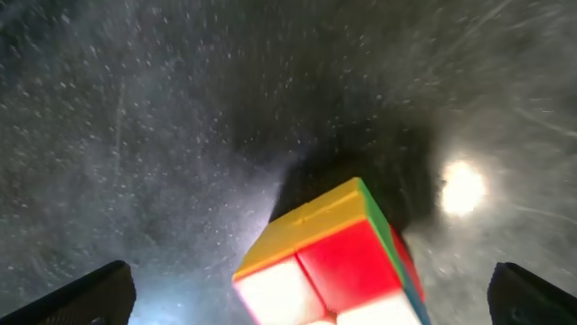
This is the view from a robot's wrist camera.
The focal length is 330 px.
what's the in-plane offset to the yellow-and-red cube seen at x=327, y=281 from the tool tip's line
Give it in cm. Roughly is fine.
1 cm to the right, then 1 cm down.
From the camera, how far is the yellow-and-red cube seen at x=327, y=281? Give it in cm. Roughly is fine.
11 cm.
